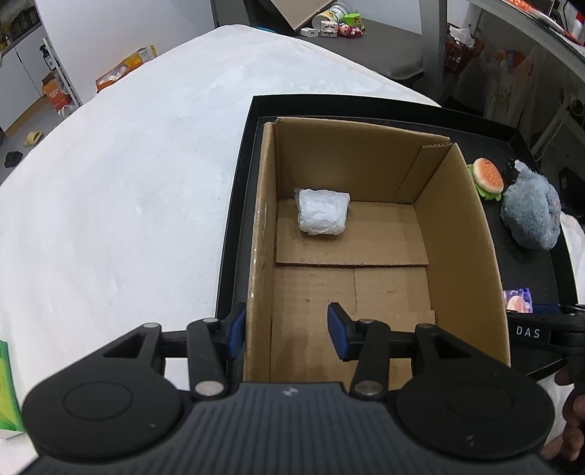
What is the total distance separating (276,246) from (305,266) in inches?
1.20

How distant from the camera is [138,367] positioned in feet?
0.201

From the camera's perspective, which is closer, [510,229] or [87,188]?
[510,229]

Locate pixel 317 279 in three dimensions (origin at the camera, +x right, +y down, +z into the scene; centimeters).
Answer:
(2.5, 3.1, 22.8)

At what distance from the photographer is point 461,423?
4.0 cm

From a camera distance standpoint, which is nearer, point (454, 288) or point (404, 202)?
point (454, 288)

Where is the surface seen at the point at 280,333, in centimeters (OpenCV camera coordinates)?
(-0.6, 7.1, 20.7)

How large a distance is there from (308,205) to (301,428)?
7.33 inches

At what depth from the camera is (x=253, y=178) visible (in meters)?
0.283

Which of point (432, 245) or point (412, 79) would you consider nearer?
point (432, 245)

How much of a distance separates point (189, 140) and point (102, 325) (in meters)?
0.247

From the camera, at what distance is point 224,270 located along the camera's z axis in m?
0.211

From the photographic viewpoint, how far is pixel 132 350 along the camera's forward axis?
79mm

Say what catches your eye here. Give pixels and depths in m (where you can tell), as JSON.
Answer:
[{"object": "green box", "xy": [7, 395]}, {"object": "brown cardboard box", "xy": [461, 234], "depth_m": 0.175}]

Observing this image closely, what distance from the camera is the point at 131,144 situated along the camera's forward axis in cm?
33.0

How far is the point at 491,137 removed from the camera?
1.021ft

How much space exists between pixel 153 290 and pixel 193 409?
20.8 cm

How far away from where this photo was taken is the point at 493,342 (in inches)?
4.94
